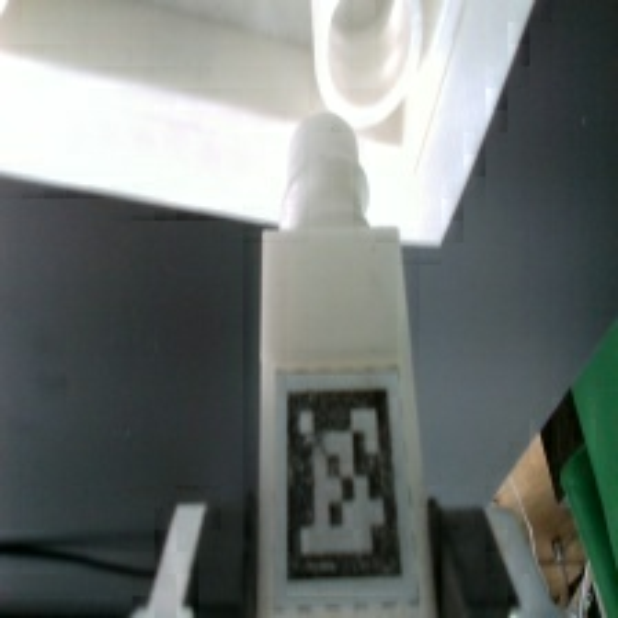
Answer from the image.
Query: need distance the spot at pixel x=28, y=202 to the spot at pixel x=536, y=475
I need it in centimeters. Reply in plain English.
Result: ~224.8 cm
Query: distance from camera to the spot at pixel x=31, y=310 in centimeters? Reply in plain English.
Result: It's about 21.5 cm away.
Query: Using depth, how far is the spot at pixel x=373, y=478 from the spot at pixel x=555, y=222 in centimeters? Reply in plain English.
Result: approx 18.6 cm
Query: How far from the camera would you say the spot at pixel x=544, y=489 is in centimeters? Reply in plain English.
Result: The camera is 211.0 cm from the spot at pixel x=544, y=489.
